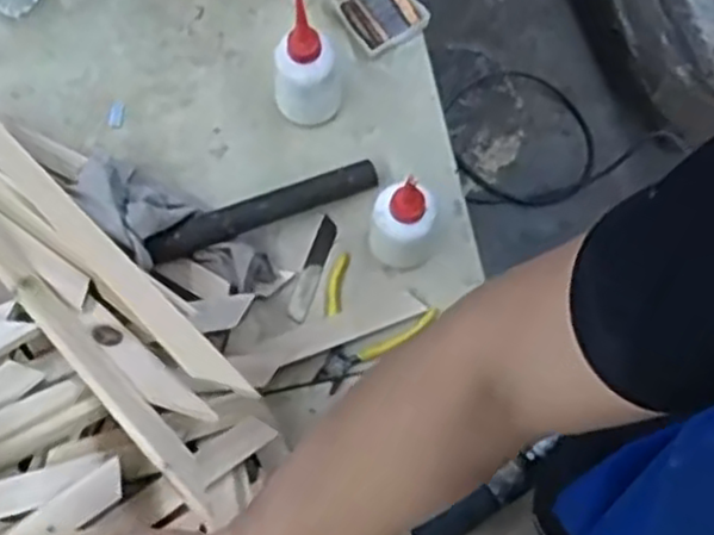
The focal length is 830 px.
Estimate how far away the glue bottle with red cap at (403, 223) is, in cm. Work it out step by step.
Opposite edges: (406, 177), (405, 270)
Real size ≈ 8.0 cm
Size in pixels = √((406 - 405)² + (270 - 177)²) = 93 px
Depth = focal length × real size / size in pixels = 830 × 8.0 / 93 = 71.4 cm
